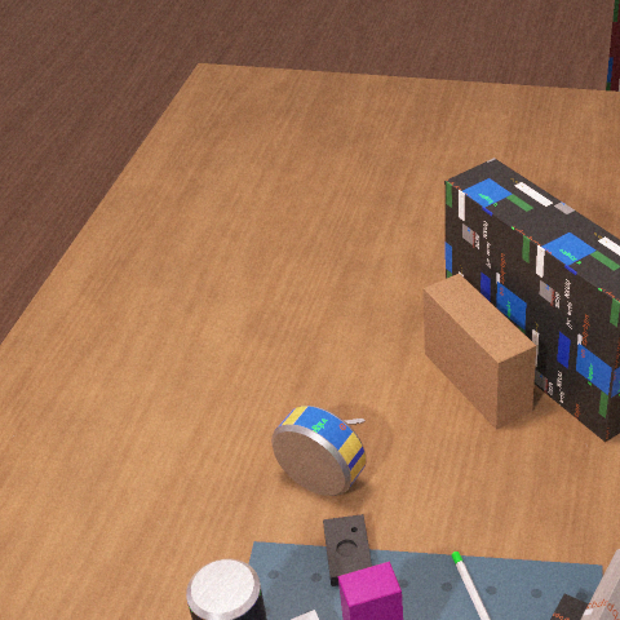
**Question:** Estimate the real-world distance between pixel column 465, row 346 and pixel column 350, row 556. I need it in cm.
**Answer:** Approximately 23.5 cm

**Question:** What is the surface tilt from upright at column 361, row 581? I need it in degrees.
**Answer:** Approximately 90°

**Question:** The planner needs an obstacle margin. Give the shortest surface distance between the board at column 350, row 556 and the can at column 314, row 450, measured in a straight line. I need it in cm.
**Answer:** Approximately 2.4 cm

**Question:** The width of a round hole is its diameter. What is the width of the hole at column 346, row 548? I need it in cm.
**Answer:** Approximately 1.8 cm

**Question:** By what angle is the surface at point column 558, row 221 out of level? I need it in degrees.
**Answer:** Approximately 0°

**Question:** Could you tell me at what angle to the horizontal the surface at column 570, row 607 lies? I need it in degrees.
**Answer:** Approximately 0°

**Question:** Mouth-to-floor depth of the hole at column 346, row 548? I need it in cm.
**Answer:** Approximately 0.5 cm

